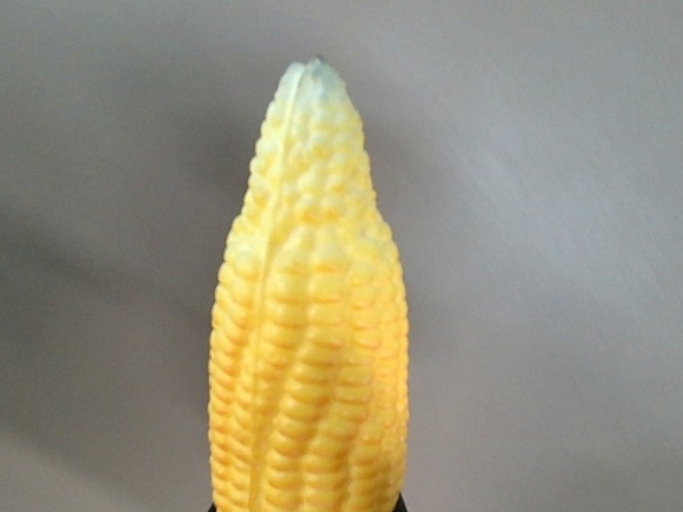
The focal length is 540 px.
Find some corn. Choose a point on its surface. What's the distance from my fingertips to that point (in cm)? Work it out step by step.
Where the fingertips would meet: at (313, 497), depth: about 16.4 cm
Corn: at (310, 311), depth: about 10.0 cm
Forward = object depth - fingertip depth = 10.0 - 16.4 = -6.4 cm
Right of the fingertips: about 0.4 cm
Down from the fingertips: about -5.8 cm
Distance = sqrt(forward^2 + right^2 + down^2) = sqrt((-6.4)^2 + 0.4^2 + (-5.8)^2) = 8.6 cm
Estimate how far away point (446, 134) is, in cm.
24.8
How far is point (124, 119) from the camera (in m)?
0.26
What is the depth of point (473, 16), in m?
0.23
